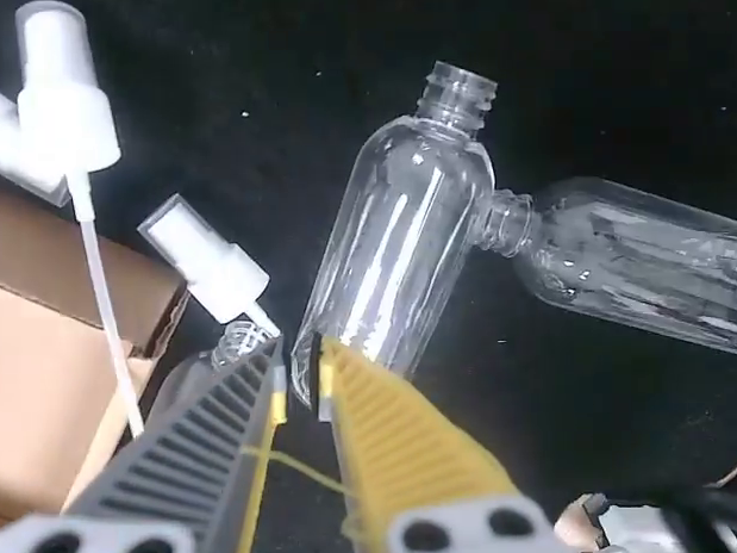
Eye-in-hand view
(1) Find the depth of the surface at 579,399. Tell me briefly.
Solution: Somewhere near 25.0 centimetres.
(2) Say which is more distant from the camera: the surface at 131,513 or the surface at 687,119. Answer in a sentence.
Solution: The surface at 687,119 is the farther one.
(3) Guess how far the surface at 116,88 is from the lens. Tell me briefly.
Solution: Roughly 20.4 centimetres from the viewpoint.
